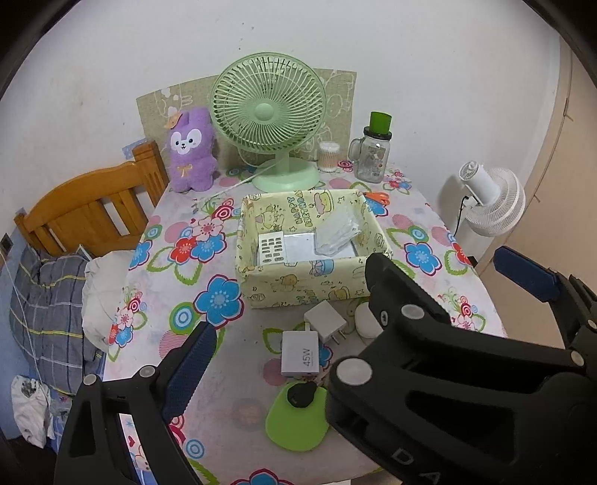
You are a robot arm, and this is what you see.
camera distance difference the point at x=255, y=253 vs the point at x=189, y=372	29 centimeters
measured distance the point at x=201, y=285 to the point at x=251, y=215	14 centimeters
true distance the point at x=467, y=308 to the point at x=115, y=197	99 centimeters
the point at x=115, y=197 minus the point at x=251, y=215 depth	19 centimeters
